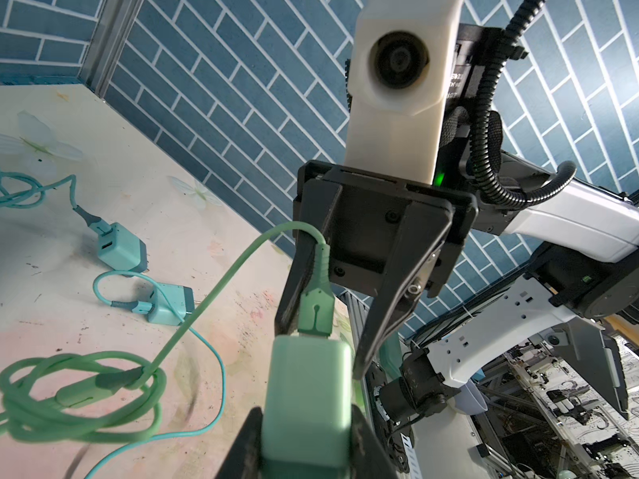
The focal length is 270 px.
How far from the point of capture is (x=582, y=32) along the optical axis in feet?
1.712

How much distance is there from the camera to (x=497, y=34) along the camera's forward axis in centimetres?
14.1

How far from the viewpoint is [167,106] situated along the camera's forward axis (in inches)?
22.30

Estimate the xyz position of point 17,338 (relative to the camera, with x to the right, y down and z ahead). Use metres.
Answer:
(-0.245, 0.074, 0.195)

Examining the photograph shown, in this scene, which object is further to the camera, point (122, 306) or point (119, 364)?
point (122, 306)

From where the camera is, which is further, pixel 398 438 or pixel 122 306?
pixel 398 438

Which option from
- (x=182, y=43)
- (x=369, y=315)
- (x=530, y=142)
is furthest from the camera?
(x=530, y=142)

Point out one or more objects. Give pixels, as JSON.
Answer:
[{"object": "mint charger block", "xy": [308, 385]}]

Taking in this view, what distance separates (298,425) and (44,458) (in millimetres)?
228

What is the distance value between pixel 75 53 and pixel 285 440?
68.0cm

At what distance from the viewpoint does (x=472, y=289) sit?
792 mm

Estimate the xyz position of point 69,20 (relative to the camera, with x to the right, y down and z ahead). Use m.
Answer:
(-0.392, -0.320, 0.424)

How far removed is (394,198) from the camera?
0.134m

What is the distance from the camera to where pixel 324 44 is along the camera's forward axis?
0.535 meters

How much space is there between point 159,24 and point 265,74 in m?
0.205

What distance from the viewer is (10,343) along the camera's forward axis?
0.190 m

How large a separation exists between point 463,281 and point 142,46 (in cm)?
91.1

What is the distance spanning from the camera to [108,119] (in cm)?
47.0
